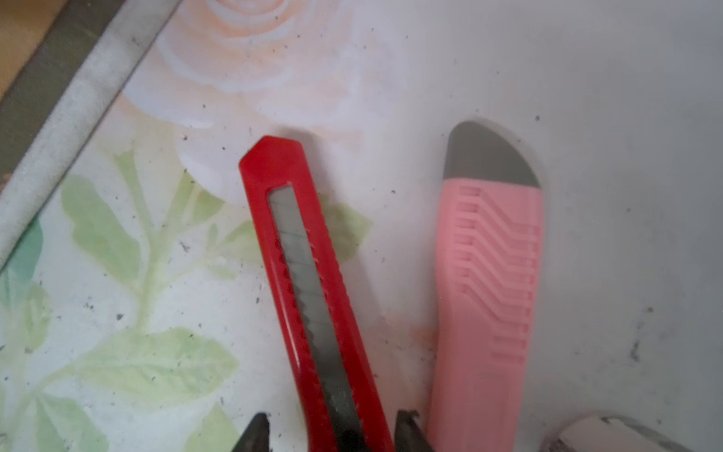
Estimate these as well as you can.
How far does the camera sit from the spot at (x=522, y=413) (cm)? 12.0
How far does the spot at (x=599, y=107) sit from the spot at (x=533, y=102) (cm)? 2.5
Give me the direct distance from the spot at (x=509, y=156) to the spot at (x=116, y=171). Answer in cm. 14.5
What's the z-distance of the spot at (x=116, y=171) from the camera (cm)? 11.3
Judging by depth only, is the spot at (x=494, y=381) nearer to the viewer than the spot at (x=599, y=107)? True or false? True
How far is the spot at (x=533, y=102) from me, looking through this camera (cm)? 13.0
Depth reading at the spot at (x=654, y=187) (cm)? 13.2
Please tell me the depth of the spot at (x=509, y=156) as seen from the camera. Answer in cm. 11.6
